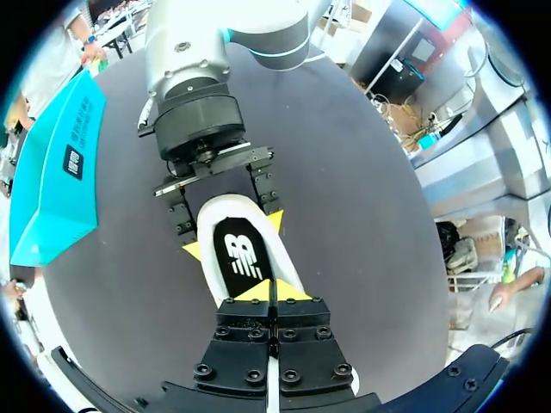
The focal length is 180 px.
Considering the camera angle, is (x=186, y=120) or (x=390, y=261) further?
(x=390, y=261)

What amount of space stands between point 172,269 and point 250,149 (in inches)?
7.53

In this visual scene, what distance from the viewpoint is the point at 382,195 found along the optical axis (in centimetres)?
29.4

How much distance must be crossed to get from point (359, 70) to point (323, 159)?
6.185ft

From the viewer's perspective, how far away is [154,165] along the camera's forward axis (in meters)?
0.244

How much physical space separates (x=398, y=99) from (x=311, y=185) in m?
2.211

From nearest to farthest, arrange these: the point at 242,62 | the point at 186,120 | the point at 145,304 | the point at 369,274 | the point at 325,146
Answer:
the point at 186,120
the point at 145,304
the point at 369,274
the point at 325,146
the point at 242,62

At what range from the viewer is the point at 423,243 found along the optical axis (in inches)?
11.39

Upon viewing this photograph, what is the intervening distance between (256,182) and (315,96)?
27.5 cm

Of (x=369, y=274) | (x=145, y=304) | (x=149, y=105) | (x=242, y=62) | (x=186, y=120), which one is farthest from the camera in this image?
(x=242, y=62)

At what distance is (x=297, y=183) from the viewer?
0.893 ft

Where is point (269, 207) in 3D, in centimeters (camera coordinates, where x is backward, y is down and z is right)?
(-19.2, -0.3, -0.4)

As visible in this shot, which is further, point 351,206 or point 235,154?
point 351,206

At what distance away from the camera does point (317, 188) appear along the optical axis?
27.5 centimetres

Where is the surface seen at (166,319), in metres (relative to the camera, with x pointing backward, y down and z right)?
(-0.197, 0.159, -0.157)

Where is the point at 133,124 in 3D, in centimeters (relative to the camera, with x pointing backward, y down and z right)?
(-25.3, -17.4, -28.4)

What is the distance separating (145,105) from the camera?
14.7cm

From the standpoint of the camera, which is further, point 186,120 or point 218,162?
point 218,162

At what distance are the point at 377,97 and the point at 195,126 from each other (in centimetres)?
208.6

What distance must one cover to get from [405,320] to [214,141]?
0.434m

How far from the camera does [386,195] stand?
0.296 metres

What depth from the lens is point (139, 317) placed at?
0.187 meters

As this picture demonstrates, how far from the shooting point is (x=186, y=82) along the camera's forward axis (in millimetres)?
125
